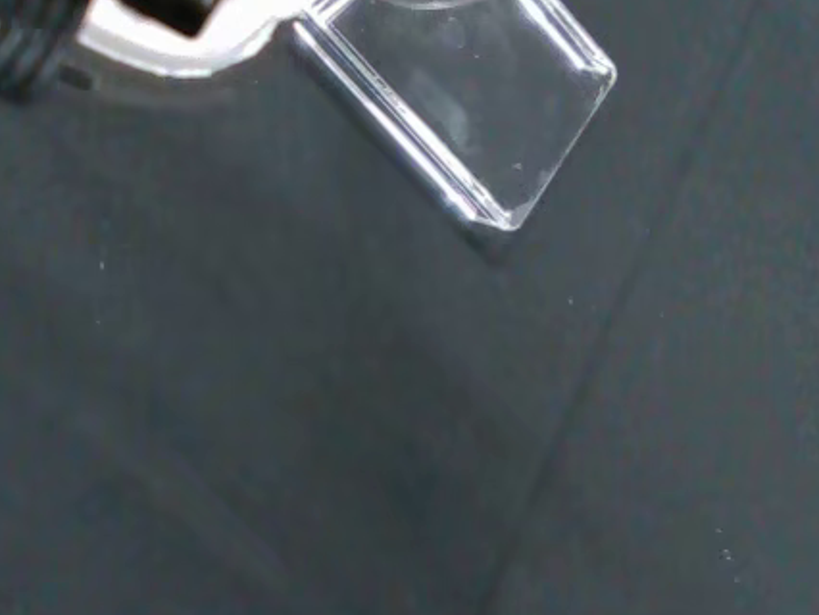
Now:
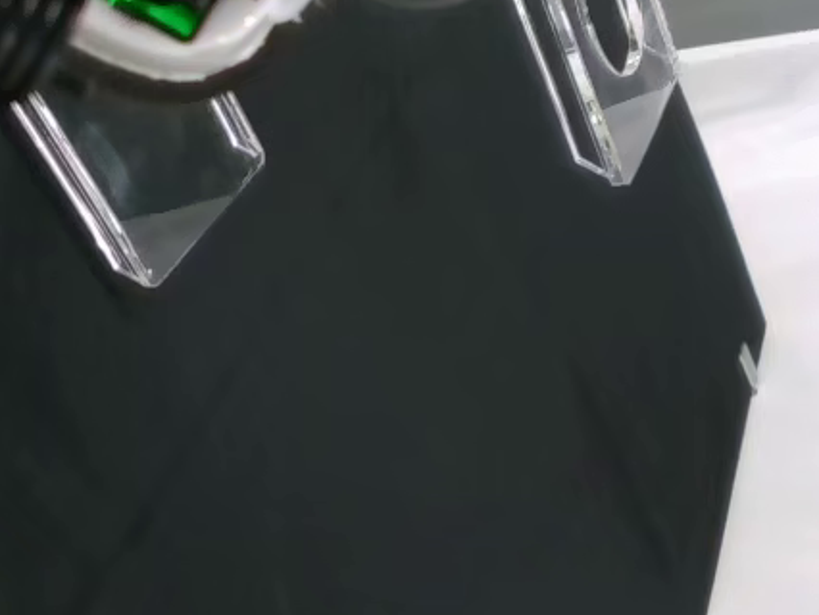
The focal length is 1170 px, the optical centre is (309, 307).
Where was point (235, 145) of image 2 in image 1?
[579, 65]
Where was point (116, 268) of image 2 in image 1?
[472, 217]
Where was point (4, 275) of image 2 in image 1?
[358, 243]
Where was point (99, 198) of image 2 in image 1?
[440, 148]
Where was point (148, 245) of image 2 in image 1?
[503, 186]
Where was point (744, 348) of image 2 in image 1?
out of view
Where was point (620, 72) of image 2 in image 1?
out of view
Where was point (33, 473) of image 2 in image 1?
[425, 439]
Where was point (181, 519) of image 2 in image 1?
[597, 471]
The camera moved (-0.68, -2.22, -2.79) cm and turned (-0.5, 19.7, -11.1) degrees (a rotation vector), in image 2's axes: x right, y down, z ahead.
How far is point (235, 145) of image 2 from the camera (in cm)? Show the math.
In image 1: (579, 65)
Lens distortion: small
Without the rotation = (579, 65) rotated by (0.5, -19.7, 11.1) degrees = (216, 77)
Parallax in y = 77 - 145 = -68 px
Pixels from centre = 77 - 307 = -230 px
Depth = (focal length × move down - pixels from centre × move ahead) / parallax = (1170 × (-2.22) - (-230) × (-2.79)) / (-68) = (-2597.4 - 641.7) / (-68) = -3239.1 / (-68) = 47.6 cm
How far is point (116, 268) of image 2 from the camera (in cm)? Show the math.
In image 1: (472, 217)
Lens distortion: small
Without the rotation = (472, 217) rotated by (0.5, -19.7, 11.1) degrees = (83, 200)
Parallax in y = 200 - 268 = -68 px
Pixels from centre = 200 - 307 = -107 px
Depth = (focal length × move down - pixels from centre × move ahead) / parallax = (1170 × (-2.22) - (-107) × (-2.79)) / (-68) = (-2597.4 - 298.53) / (-68) = -2895.93 / (-68) = 42.6 cm
